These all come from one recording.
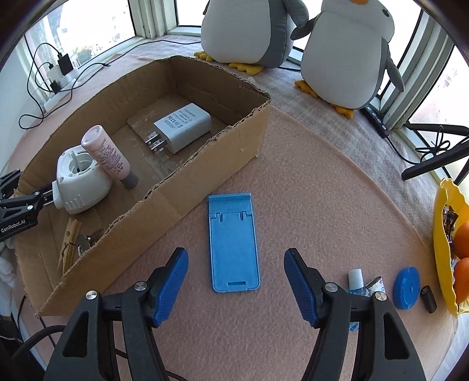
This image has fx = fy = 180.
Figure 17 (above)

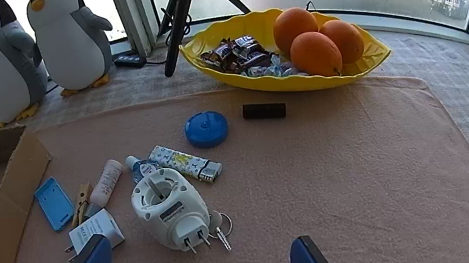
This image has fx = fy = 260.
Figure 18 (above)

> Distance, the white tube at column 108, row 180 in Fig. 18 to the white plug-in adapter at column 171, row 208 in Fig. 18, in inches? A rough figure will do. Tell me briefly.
That's roughly 4 in.
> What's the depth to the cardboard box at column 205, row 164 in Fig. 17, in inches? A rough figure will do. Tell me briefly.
Maybe 4 in.
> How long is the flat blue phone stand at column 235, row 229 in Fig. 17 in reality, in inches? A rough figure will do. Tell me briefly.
close to 3 in
